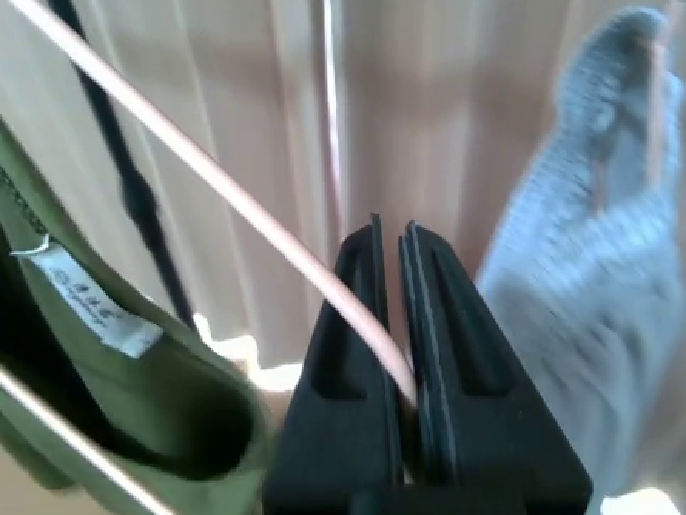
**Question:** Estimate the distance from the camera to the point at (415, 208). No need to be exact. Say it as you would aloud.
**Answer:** Seventy-three centimetres.

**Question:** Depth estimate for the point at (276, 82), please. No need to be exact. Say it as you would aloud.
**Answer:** Sixty-five centimetres.

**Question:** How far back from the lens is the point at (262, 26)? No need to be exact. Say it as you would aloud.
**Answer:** Sixty-one centimetres.

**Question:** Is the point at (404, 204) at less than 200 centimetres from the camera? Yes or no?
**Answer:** Yes.

